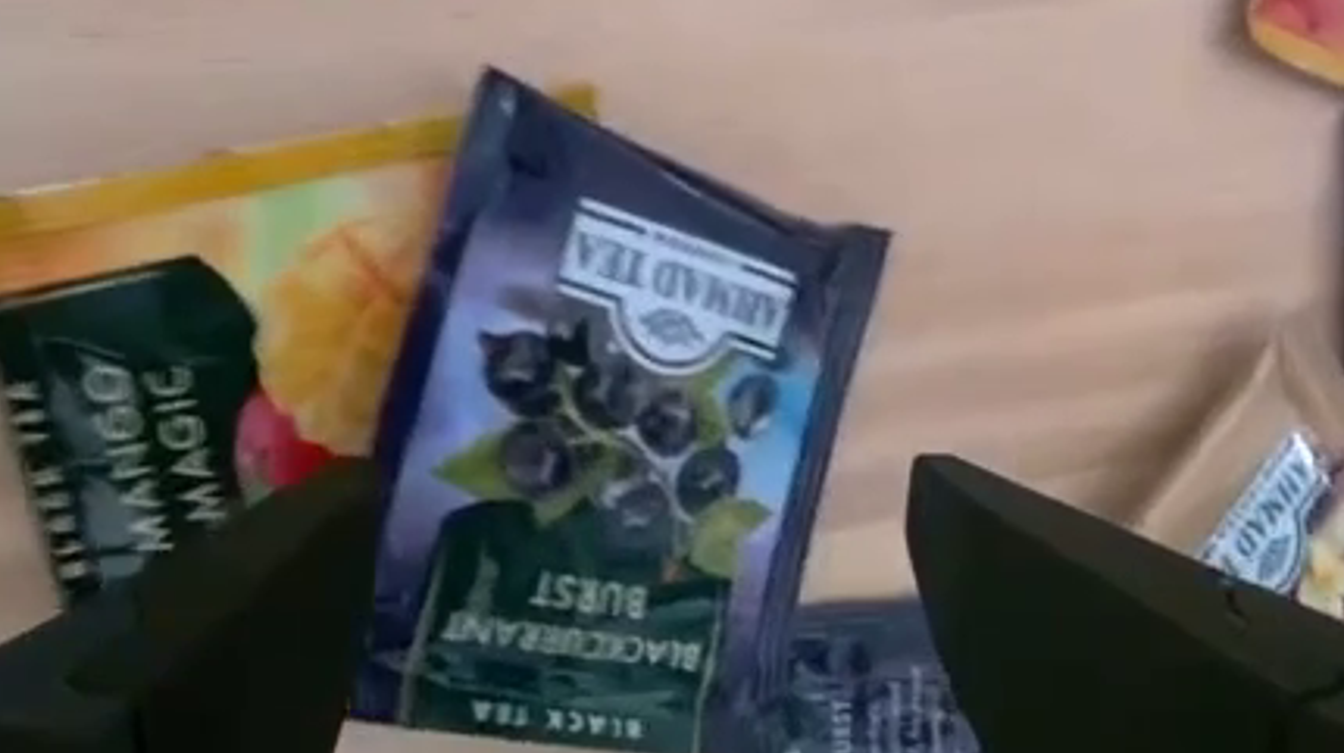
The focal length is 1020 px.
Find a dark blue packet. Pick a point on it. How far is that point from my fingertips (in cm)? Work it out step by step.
Where the fingertips would meet: at (652, 508), depth: about 11.0 cm
Dark blue packet: at (636, 310), depth: about 13.0 cm
Forward = object depth - fingertip depth = 13.0 - 11.0 = 2.0 cm
Right of the fingertips: about 0.0 cm
Down from the fingertips: about -2.2 cm
Total distance = sqrt(forward^2 + right^2 + down^2) = sqrt(2.0^2 + 0.0^2 + (-2.2)^2) = 3.0 cm
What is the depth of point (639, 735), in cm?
13.7
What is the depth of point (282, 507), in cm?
9.1
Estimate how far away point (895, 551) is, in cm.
15.3
